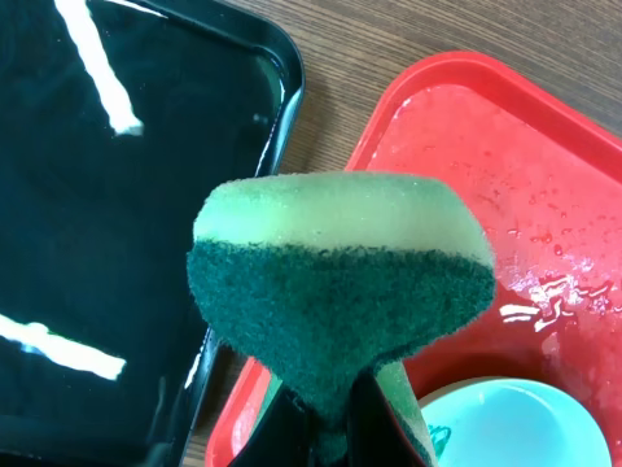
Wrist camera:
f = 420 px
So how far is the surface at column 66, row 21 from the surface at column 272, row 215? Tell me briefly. 7.9 inches or so.
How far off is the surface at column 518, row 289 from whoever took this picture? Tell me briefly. Looks like 10.1 inches.
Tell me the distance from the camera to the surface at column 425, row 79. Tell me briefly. About 8.8 inches from the camera.
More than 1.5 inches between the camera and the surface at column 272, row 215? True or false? True
